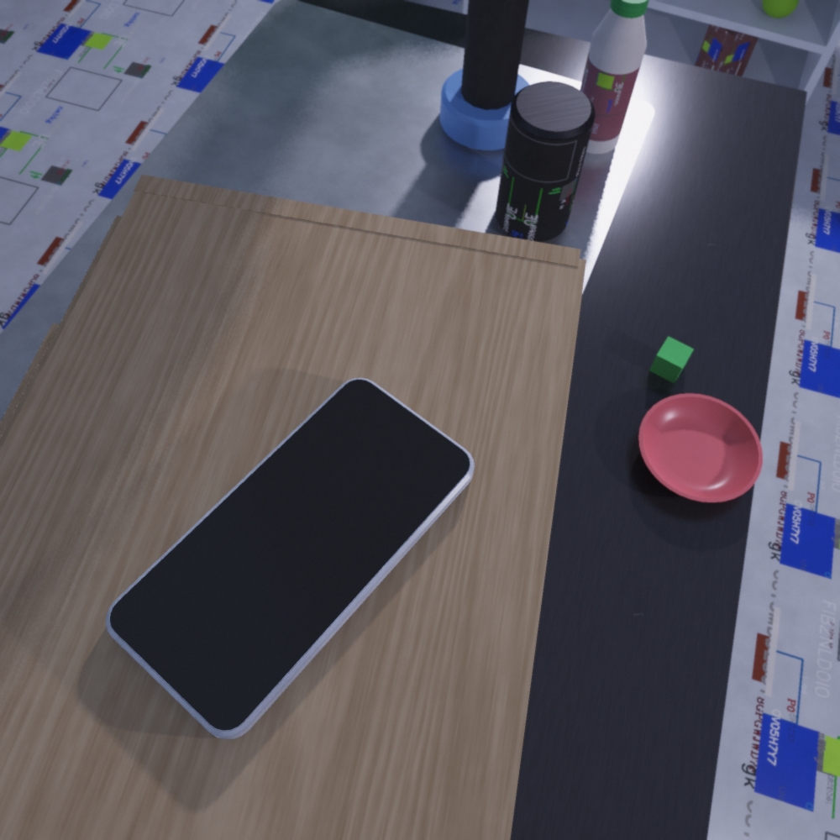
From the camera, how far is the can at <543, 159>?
roughly 64 cm
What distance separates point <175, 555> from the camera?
roughly 31 cm
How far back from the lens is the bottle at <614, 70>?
roughly 71 cm
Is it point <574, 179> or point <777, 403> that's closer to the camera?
point <574, 179>
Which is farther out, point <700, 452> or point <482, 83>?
point <482, 83>
